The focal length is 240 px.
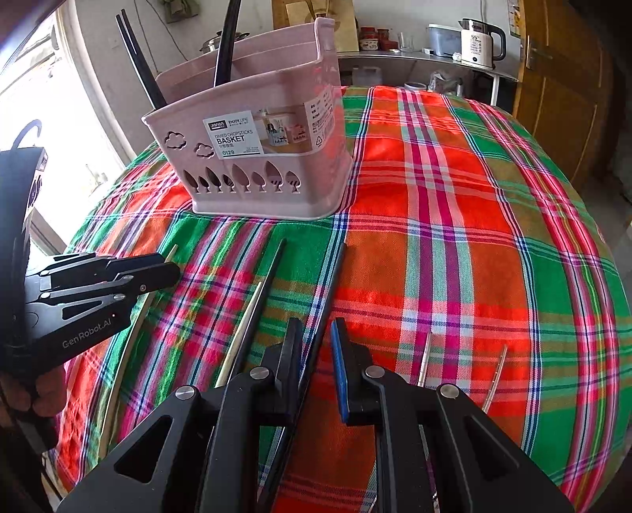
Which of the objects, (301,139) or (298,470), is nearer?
(298,470)

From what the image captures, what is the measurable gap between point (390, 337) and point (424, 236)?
72mm

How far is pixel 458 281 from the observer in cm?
12.7

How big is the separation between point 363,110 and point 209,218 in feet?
0.86

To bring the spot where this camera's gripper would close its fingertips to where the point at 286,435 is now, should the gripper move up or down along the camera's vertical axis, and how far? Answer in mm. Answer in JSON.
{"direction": "down", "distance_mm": 48}

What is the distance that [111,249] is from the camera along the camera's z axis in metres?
0.21

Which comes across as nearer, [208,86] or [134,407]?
[134,407]

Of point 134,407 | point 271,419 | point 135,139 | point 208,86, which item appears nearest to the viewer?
point 271,419

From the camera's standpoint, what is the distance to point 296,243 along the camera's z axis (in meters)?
0.17

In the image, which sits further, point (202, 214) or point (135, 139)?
point (135, 139)

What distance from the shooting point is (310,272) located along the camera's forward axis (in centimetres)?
15.1

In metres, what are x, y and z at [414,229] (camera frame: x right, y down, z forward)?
(0.068, -0.024, 0.154)

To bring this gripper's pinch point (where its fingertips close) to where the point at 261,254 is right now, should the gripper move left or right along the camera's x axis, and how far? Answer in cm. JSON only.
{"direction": "left", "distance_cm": 3.8}

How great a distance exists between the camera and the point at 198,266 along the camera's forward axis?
0.17m

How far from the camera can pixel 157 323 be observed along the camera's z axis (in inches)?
5.84

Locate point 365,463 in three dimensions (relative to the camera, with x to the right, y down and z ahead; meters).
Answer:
(0.024, 0.094, 0.085)

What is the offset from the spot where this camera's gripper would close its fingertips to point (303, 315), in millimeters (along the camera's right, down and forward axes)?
(-7, -8, 7)

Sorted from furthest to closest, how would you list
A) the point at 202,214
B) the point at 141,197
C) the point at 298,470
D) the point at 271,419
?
the point at 141,197
the point at 202,214
the point at 298,470
the point at 271,419

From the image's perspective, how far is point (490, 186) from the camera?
169 mm

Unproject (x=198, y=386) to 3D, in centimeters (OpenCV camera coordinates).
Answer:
(-6.8, 7.2, 11.8)

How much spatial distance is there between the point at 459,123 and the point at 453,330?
302 mm

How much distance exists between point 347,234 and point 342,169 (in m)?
0.07

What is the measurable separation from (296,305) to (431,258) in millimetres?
88

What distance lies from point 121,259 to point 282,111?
0.16m

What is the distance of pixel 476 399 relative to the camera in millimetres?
89

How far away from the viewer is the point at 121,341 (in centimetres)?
14.1

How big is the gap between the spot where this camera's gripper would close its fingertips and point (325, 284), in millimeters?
30
